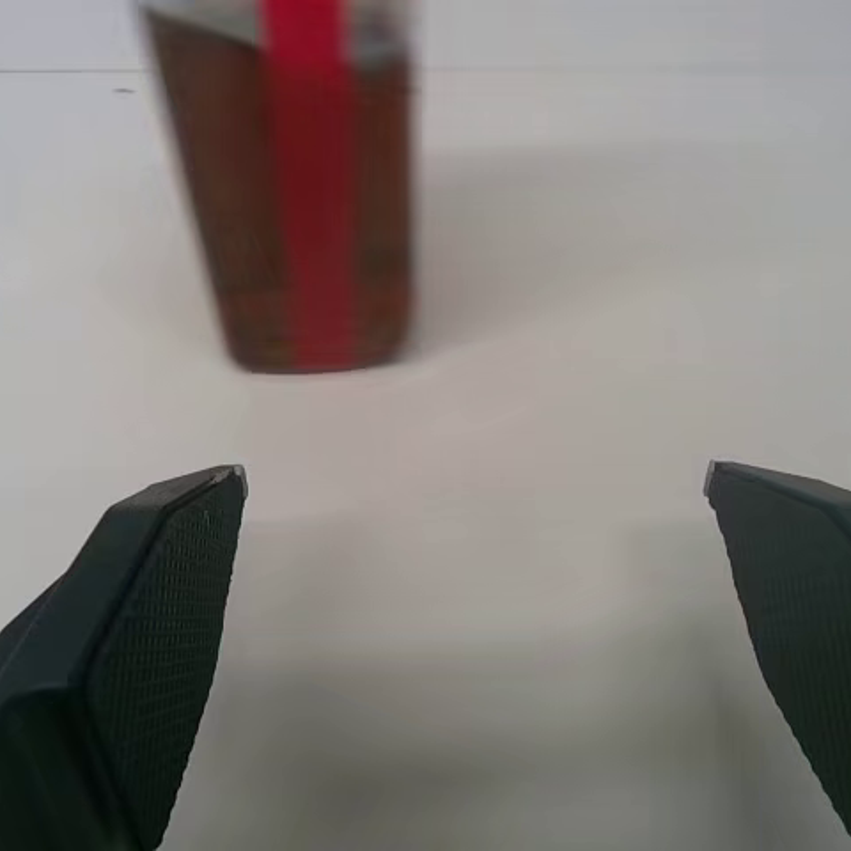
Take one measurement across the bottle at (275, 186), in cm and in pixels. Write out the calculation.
True span ≈ 4.0 cm
Edge pixels: (188, 186), (410, 186)
Span in the image = 410 - 188 = 222 px
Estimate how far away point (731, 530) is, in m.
0.095
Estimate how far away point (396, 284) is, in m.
0.146
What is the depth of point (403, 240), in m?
0.139
